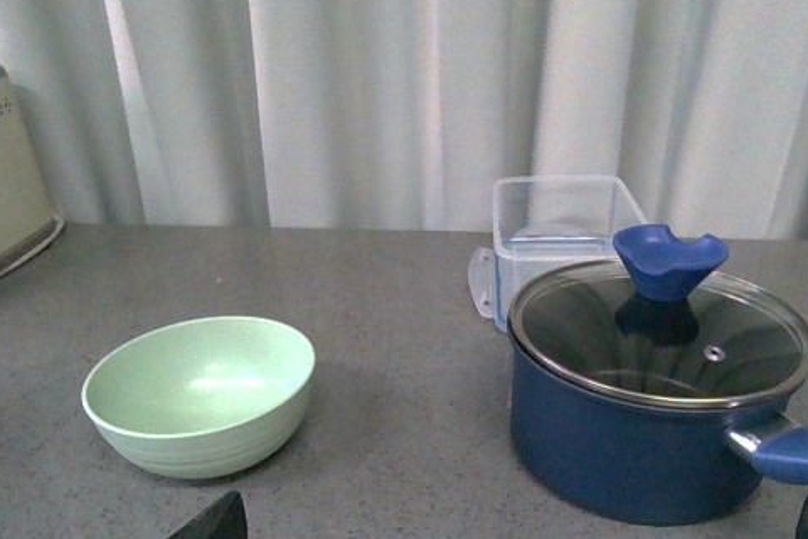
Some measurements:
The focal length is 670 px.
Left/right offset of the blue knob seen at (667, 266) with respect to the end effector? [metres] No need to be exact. 0.10 m right.
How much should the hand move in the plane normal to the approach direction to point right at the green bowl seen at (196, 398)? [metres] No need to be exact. 0.18 m left and 0.18 m down.
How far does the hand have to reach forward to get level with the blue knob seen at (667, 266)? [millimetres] 255 mm.
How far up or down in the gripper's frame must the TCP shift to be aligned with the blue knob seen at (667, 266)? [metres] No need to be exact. 0.06 m down.
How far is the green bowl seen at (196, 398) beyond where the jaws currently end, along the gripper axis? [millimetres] 306 mm.
